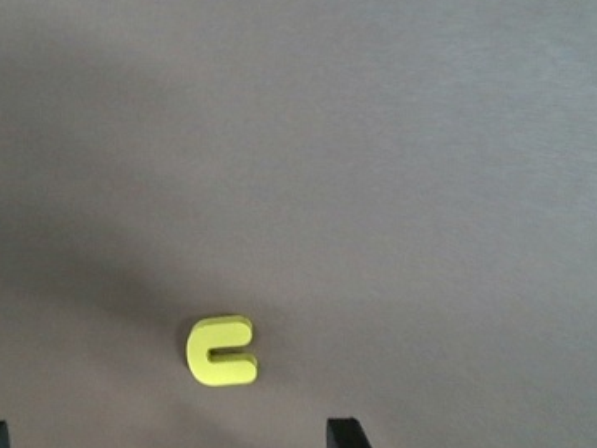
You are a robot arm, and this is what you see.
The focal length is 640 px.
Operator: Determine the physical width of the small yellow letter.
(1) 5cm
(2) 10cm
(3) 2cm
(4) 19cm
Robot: (3)
